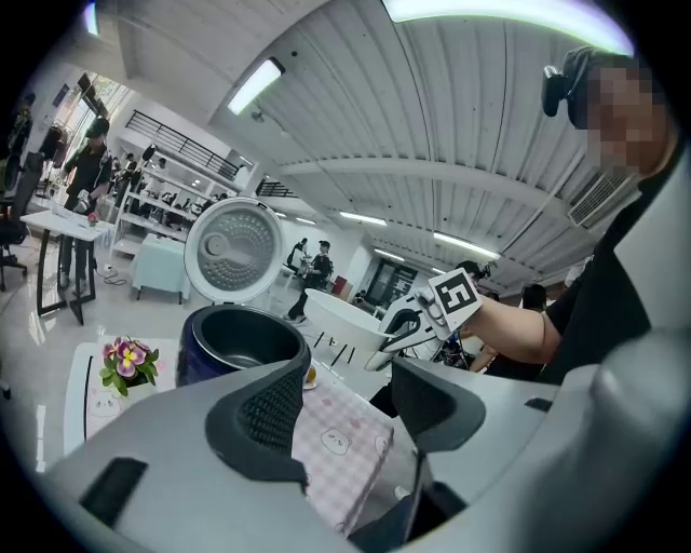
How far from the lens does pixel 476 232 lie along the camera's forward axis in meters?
2.29

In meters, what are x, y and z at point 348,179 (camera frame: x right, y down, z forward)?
(0.156, -1.751, 2.654)

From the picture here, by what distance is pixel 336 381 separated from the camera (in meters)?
0.59

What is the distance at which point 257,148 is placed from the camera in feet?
8.11

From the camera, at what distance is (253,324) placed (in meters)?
0.38

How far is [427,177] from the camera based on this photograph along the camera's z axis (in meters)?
1.67

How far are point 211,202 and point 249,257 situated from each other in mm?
2631

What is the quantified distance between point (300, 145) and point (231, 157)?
4526mm

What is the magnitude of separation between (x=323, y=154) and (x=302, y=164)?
1.703ft

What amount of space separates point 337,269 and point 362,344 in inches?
163.89

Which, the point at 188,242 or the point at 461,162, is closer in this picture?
the point at 188,242

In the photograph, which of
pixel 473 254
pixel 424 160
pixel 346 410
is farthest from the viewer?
pixel 473 254

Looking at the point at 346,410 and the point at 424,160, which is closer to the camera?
the point at 346,410

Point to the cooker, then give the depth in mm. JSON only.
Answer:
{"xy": [240, 349], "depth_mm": 357}

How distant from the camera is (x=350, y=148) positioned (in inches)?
76.08

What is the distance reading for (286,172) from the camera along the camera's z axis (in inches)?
113.20

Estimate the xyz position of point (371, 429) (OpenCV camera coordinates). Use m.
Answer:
(0.104, 0.479, 0.414)

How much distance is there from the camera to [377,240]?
451.8 cm
